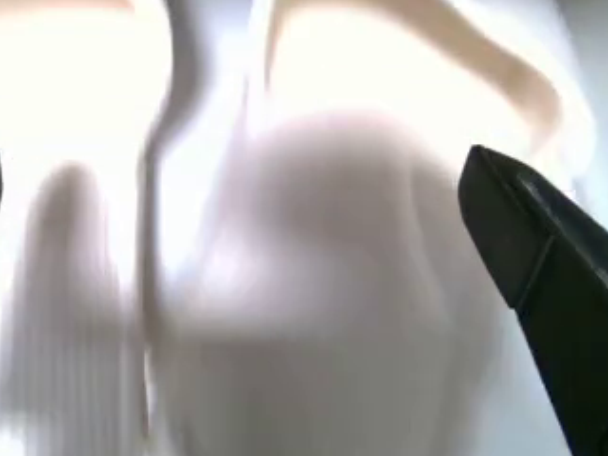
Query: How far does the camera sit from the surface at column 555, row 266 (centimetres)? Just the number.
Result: 10.2
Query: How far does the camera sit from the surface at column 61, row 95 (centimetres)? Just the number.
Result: 16.3
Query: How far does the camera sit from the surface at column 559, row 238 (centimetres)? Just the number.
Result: 10.1
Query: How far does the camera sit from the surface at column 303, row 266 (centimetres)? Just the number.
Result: 16.3
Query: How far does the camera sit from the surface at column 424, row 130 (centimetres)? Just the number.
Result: 18.9
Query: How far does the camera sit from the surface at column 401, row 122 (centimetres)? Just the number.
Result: 18.7
